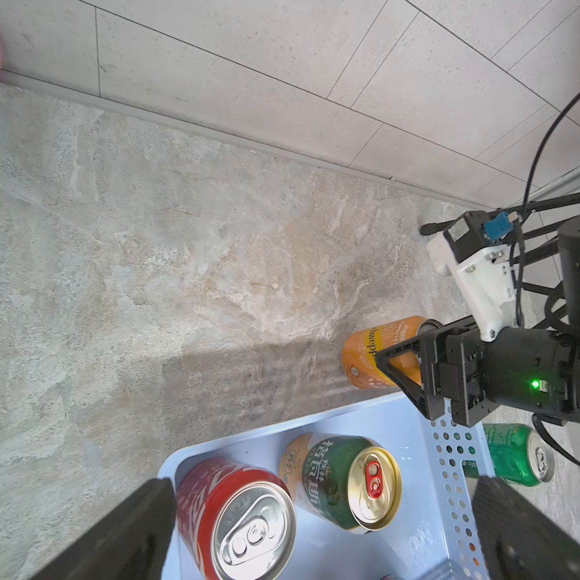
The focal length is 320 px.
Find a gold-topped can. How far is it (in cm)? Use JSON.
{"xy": [341, 474], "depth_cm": 23.6}
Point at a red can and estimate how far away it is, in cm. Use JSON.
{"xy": [238, 524], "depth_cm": 18.8}
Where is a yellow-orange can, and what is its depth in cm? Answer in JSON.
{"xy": [373, 339], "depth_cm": 34.4}
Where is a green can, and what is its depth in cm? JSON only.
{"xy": [521, 456], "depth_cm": 36.0}
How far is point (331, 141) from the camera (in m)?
0.457
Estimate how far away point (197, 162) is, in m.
0.356
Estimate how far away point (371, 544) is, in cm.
35.0
